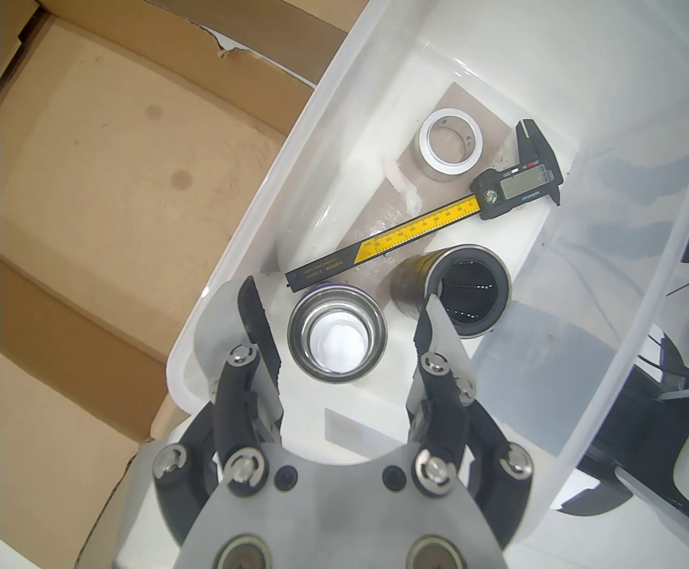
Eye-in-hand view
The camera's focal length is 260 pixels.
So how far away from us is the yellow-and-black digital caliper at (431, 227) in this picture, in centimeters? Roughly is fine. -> 20
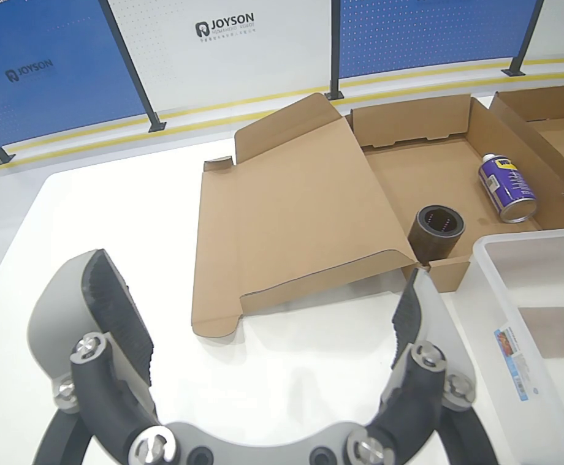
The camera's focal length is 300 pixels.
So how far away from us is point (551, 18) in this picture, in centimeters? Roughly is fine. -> 215
